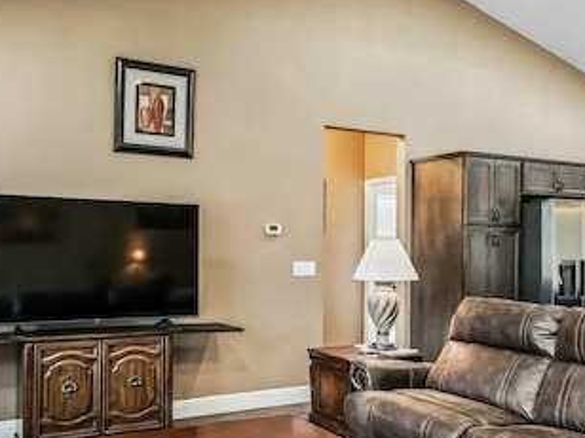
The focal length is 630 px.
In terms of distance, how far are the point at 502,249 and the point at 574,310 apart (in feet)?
8.81

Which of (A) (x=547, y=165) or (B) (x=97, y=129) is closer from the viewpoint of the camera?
(B) (x=97, y=129)

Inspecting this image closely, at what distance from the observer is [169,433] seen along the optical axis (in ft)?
8.65

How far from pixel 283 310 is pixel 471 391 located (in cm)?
210

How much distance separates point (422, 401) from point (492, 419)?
0.40 metres

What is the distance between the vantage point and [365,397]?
3452 millimetres

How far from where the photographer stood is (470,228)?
18.6 feet

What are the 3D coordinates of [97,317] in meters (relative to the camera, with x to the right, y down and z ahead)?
(-1.32, 0.67, 4.11)

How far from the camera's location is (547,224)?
5.95m

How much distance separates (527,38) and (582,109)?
1.07m

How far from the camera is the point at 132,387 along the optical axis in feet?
13.0

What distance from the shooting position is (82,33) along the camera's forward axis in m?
4.43

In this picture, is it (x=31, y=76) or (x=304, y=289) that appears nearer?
(x=31, y=76)

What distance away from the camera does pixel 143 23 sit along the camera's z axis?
4.67 metres

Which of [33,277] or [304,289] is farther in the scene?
[304,289]

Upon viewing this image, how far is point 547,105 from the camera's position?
6922 millimetres

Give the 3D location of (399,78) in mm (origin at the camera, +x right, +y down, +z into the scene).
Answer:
(948, -1242, 5922)

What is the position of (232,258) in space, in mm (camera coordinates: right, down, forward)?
(-486, 329, 4967)

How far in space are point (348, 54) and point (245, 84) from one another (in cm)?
106

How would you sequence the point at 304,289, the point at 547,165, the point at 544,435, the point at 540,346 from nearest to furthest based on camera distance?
the point at 544,435, the point at 540,346, the point at 304,289, the point at 547,165

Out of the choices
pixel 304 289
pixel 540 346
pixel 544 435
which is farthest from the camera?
pixel 304 289

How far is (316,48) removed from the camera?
18.0 ft

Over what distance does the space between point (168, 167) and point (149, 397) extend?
5.62 feet
